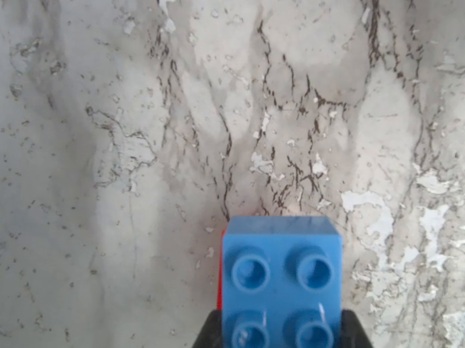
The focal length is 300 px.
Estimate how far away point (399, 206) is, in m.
0.133
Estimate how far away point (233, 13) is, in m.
0.133
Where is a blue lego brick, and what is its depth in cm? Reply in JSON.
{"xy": [281, 288], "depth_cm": 8.0}
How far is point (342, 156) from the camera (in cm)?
13.3
